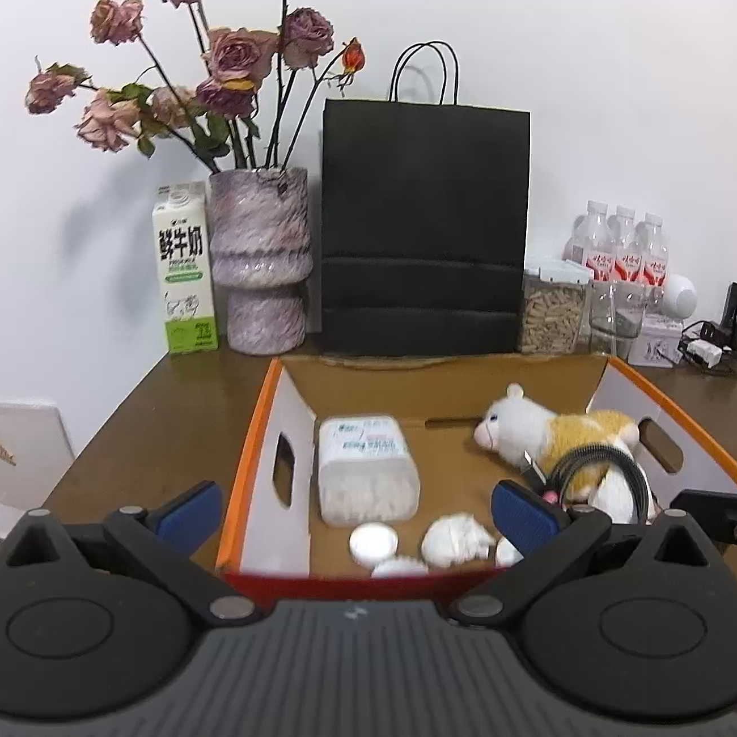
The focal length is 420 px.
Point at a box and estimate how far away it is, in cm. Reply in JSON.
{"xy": [179, 211], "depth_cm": 48.2}
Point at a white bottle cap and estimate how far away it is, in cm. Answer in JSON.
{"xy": [372, 541], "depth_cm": 25.0}
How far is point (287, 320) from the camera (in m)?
0.546
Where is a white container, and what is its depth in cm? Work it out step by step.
Location: (368, 479)
Endpoints: (318, 473), (414, 464)
Span in the image = √((414 - 318)² + (473 - 464)²) = 96 px
True span ≈ 6.4 cm
Distance from the camera = focal length · true span / span in the image = 420 · 6.4 / 96 = 28.0 cm
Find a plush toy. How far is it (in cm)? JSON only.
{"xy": [517, 426], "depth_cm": 31.4}
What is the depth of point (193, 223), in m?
0.493
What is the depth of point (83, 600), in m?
0.051
